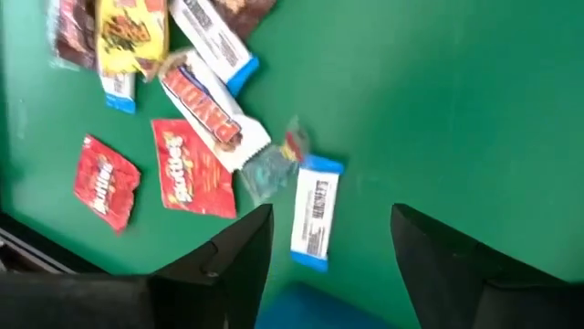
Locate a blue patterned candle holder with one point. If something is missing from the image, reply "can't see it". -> can't see it
